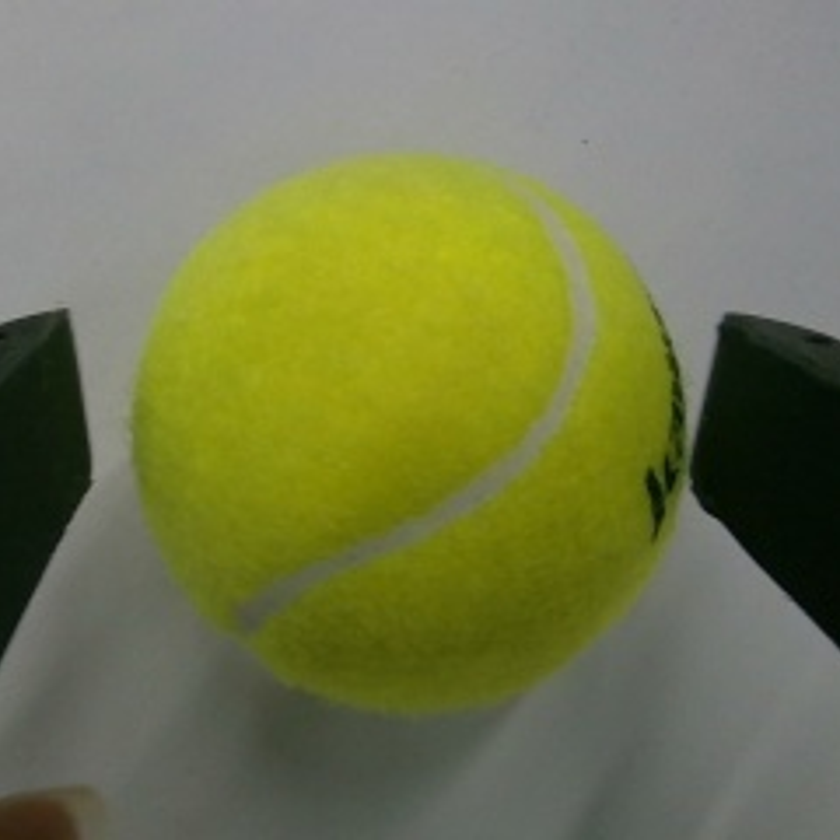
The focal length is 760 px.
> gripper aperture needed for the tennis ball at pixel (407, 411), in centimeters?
The tennis ball at pixel (407, 411): about 5.2 centimeters.
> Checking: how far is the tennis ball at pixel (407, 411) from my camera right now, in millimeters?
That's 63 millimeters.
